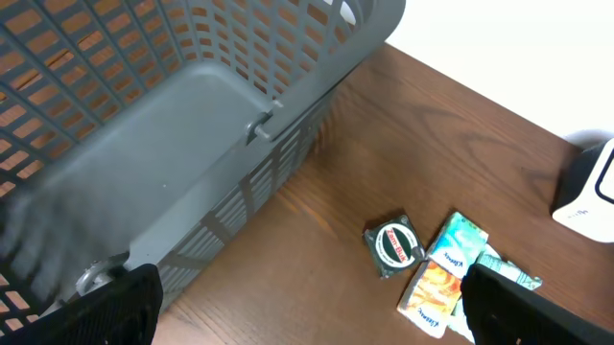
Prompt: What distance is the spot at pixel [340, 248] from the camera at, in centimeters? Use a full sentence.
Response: The spot at pixel [340, 248] sits 41.6 cm from the camera.

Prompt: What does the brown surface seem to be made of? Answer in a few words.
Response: Wood or wood-look material

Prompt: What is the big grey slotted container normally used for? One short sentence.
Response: It is used for holding and carrying things such as laundry.

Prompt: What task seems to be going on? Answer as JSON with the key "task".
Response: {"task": "picking up small packets, perhaps to put them in the basket"}

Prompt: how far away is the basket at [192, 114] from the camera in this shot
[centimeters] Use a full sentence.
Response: The basket at [192, 114] has a depth from the camera of 44.4 cm.

